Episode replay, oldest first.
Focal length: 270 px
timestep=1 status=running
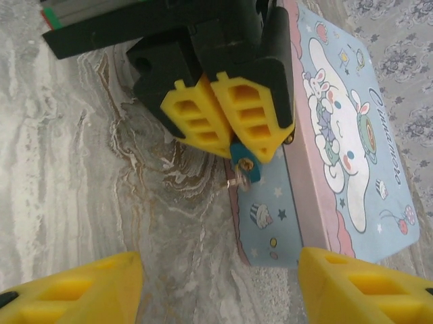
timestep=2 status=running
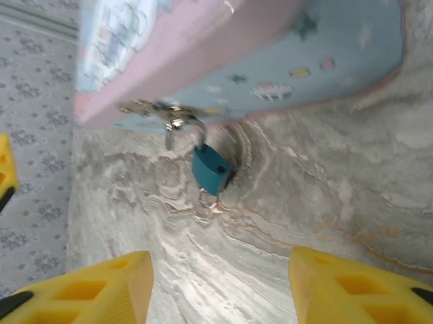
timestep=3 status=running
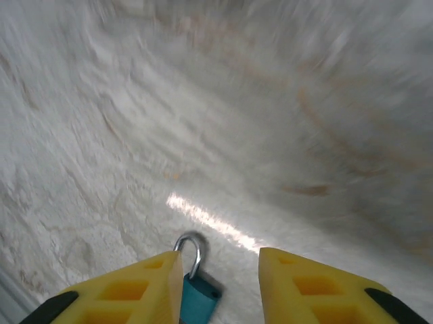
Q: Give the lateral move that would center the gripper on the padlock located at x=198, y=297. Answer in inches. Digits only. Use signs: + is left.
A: 0.5
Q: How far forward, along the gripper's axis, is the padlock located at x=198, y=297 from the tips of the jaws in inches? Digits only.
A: 1.3
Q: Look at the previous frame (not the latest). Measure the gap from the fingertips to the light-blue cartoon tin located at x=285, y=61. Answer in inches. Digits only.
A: 2.7
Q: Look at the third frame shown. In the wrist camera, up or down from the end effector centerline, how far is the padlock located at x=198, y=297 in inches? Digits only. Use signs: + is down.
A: 2.5
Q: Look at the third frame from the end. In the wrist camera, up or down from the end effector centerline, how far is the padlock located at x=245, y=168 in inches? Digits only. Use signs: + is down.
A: -0.4
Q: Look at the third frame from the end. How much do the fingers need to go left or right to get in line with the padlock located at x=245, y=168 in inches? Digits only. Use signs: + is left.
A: -0.5
